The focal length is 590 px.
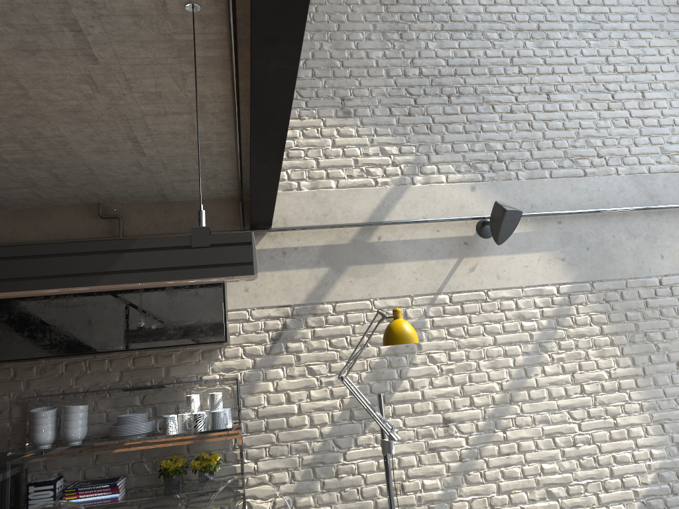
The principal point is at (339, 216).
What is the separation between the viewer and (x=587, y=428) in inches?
157

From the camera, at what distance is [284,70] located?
1803 mm

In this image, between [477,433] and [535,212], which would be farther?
[535,212]

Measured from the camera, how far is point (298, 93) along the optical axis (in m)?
4.25

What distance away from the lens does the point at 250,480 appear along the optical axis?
93.6 inches

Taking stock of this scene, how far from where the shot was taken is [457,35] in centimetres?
456

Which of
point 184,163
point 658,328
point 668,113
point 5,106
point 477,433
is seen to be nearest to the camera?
point 5,106

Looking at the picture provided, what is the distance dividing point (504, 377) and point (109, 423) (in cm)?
255

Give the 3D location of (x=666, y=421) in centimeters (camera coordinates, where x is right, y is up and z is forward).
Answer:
(228, -143, 409)

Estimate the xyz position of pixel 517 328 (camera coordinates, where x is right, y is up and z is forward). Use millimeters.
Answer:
(1236, -778, 4074)

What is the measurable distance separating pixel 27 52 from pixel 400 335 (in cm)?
218

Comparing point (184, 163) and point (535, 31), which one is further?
point (535, 31)

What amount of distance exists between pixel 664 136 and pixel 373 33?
7.97 ft

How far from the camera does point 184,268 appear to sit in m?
1.57

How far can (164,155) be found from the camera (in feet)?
10.0

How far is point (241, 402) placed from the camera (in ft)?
12.1

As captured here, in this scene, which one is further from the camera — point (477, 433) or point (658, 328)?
point (658, 328)

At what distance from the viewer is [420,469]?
376 cm

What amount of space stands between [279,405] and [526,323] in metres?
1.78

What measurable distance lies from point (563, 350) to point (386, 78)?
2.33 m

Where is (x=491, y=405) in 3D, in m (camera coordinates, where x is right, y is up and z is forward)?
(1.02, -1.27, 3.93)

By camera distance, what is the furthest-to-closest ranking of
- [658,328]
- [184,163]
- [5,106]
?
[658,328]
[184,163]
[5,106]

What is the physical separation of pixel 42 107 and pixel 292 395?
2279mm
